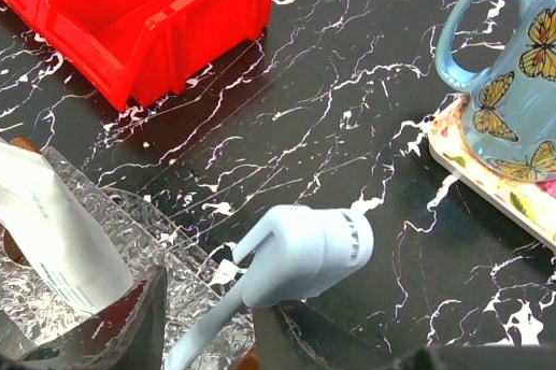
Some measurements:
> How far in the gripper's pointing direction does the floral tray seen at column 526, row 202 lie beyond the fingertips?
119mm
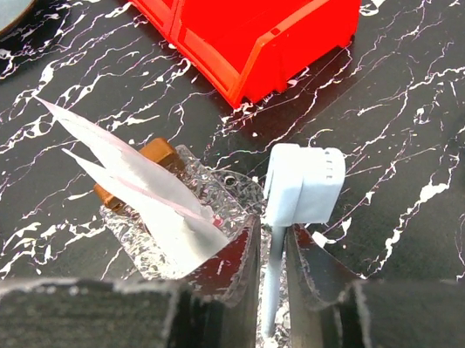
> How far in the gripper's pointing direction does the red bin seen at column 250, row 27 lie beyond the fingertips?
311mm
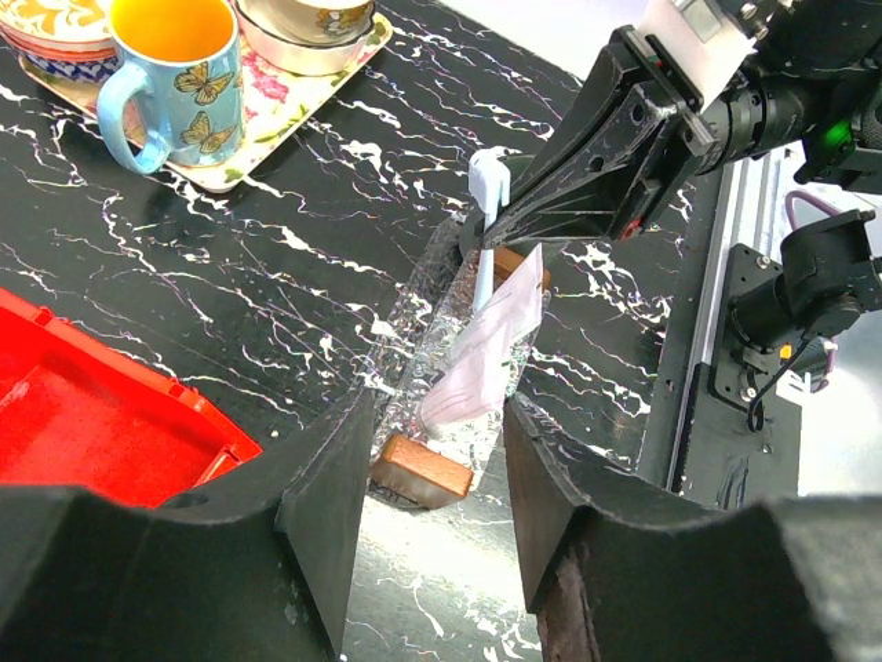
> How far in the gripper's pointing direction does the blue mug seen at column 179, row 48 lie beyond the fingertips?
362mm
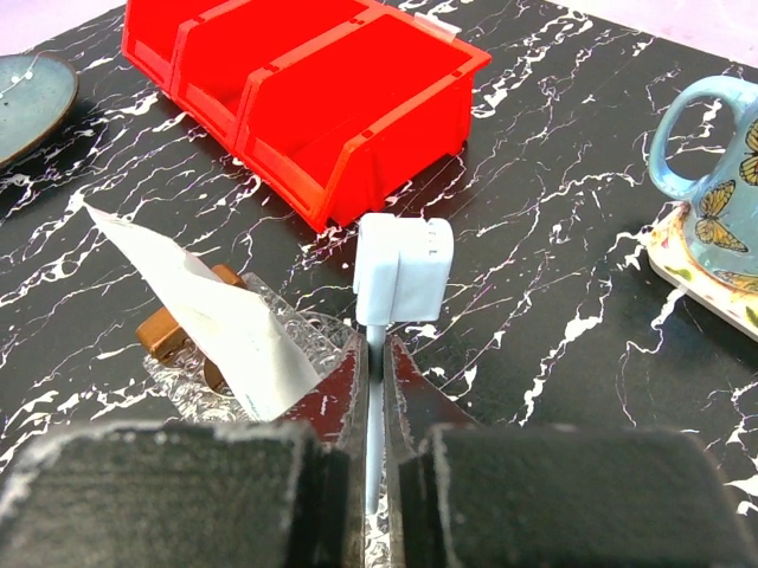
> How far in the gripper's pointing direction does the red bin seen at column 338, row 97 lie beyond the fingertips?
317mm
